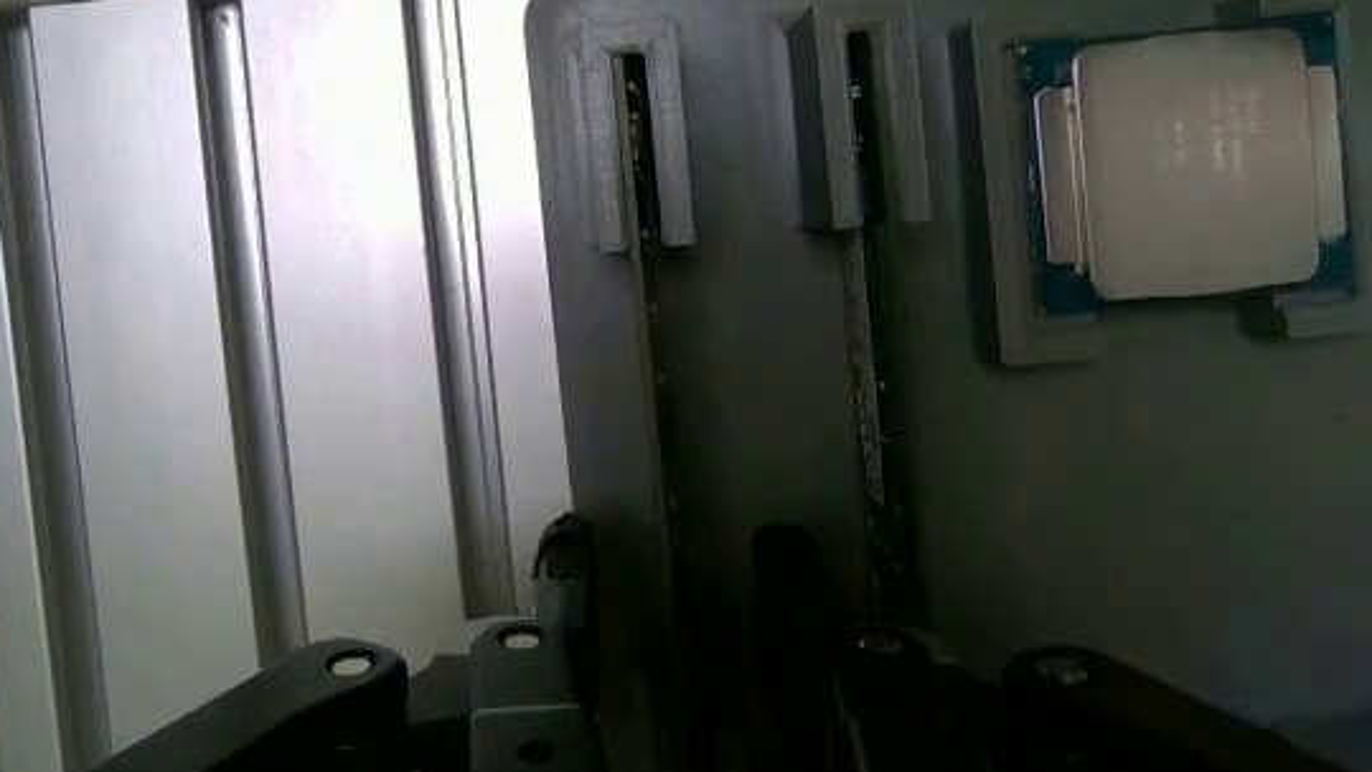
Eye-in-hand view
Input: I want to know how far the grey holder at (x=1192, y=549) is from the camera. Tell me briefly.
Output: The depth at the grey holder at (x=1192, y=549) is 174mm.
Input: How much is the width of the square silver processor chip at (x=1192, y=163)? Answer in a sentence.
Output: Side to side, the width of the square silver processor chip at (x=1192, y=163) is about 49mm.
Input: how far is it the ram at (x=651, y=366) to the grey holder at (x=1192, y=549)
Answer in a sentence.
Output: The distance of the ram at (x=651, y=366) from the grey holder at (x=1192, y=549) is about 102mm.
